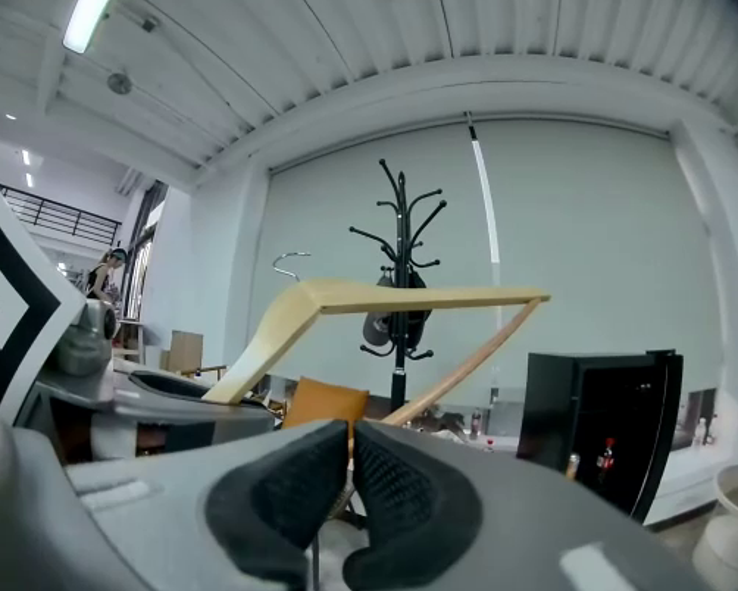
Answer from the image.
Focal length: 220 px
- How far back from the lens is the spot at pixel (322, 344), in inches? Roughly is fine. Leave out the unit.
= 54
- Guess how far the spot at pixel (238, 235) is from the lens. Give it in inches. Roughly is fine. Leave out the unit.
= 64
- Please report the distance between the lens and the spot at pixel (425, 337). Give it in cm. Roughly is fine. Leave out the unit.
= 117
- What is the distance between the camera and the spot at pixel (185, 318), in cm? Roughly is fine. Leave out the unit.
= 173
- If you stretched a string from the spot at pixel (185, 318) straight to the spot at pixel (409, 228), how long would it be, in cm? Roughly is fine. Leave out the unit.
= 215
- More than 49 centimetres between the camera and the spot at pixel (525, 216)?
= Yep.
